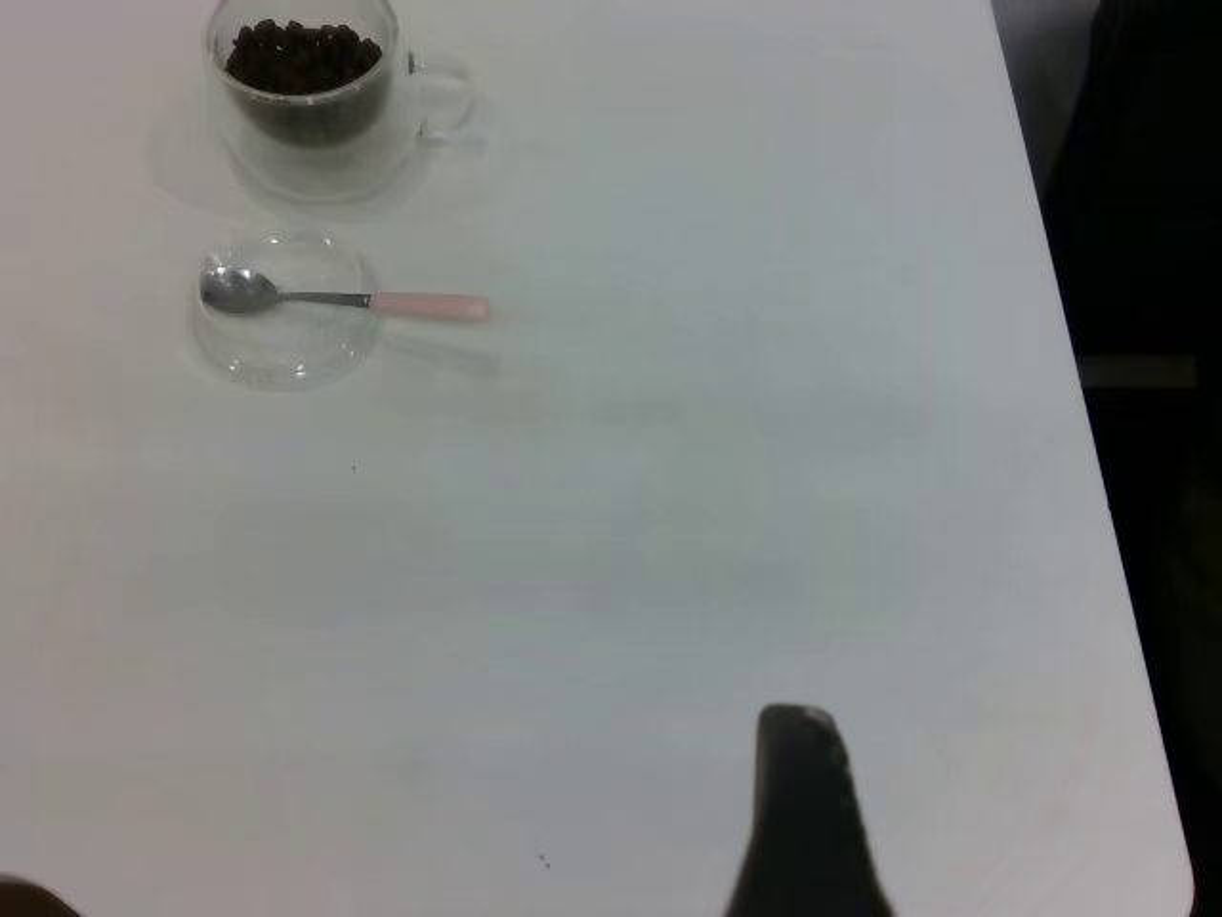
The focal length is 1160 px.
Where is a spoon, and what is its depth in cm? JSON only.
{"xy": [239, 291], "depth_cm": 55.0}
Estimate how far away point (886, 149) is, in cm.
61.8
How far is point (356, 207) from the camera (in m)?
0.580
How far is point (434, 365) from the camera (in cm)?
53.9
